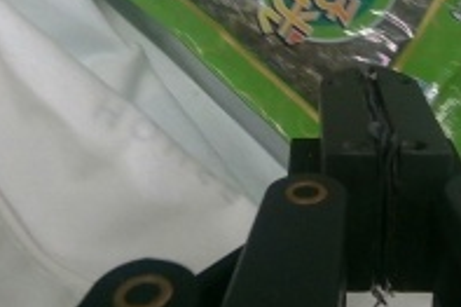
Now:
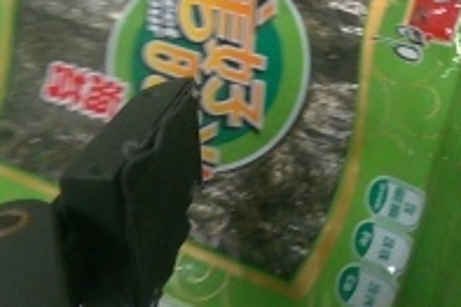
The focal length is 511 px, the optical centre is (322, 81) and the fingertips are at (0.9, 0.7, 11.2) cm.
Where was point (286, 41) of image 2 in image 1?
out of view
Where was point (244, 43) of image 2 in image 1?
out of view
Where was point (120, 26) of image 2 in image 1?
out of view
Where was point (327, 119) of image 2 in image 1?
[390, 35]
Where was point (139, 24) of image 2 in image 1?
out of view
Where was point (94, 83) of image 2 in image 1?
out of view
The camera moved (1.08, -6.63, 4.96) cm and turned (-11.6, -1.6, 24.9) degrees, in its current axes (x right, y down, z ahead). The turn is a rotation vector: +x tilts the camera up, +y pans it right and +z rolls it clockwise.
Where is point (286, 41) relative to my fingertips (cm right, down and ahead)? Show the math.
Match in image 1: out of view, so can't triangulate
Depth ≈ 11.8 cm
Right of the camera = (x − centre x) × depth / focal length = (286 − 322) × 11.8 / 511 = -0.8 cm
Down from the camera = (y − centre y) × depth / focal length = (41 − 81) × 11.8 / 511 = -0.9 cm
Offset = (right, down, depth) − fingertips = (-0.8, -0.9, 11.8) − (0.9, 0.7, 11.2) = (-1.7, -1.6, 0.6) cm
If I closed now, would that point be between the fingertips? maybe
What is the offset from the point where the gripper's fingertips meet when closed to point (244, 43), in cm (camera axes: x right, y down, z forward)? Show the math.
Match in image 1: out of view, so can't triangulate
Depth ≈ 12.0 cm
Right of the camera = (x − centre x) × depth / focal length = (244 − 322) × 12.0 / 511 = -1.8 cm
Down from the camera = (y − centre y) × depth / focal length = (43 − 81) × 12.0 / 511 = -0.9 cm
Offset = (right, down, depth) − fingertips = (-1.8, -0.9, 12.0) − (0.9, 0.7, 11.2) = (-2.7, -1.6, 0.8) cm
If I closed now, would that point be between the fingertips? maybe
